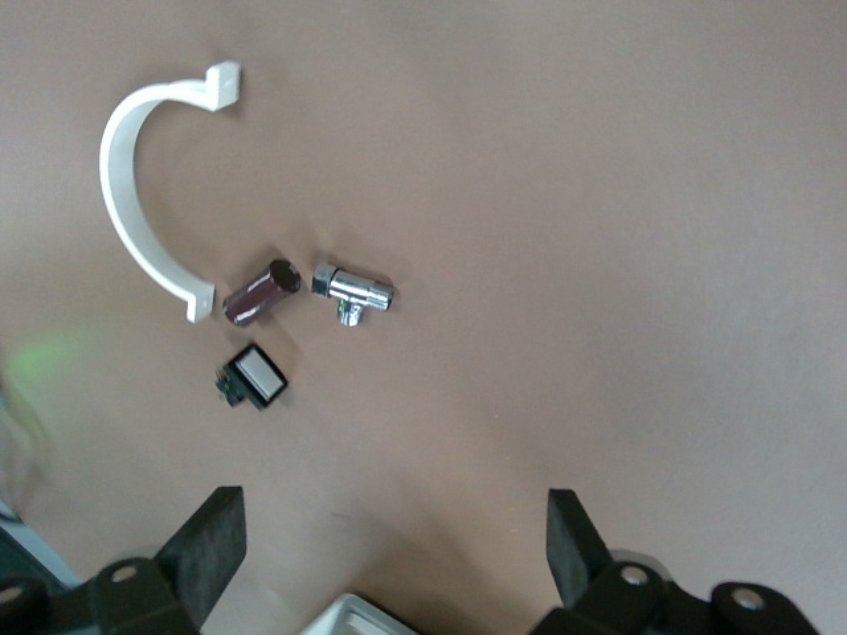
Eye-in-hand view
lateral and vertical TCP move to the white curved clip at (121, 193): Left by 22.5cm / up by 14.1cm.
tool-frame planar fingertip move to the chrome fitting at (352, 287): Left by 4.4cm / up by 6.9cm.
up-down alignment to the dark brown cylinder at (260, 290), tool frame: Up by 6.7cm.
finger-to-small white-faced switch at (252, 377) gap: 29.4cm.
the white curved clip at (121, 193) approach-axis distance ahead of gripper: 23.8cm.
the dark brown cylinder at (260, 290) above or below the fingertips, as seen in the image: Above.
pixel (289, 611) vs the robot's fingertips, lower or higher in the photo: Lower.
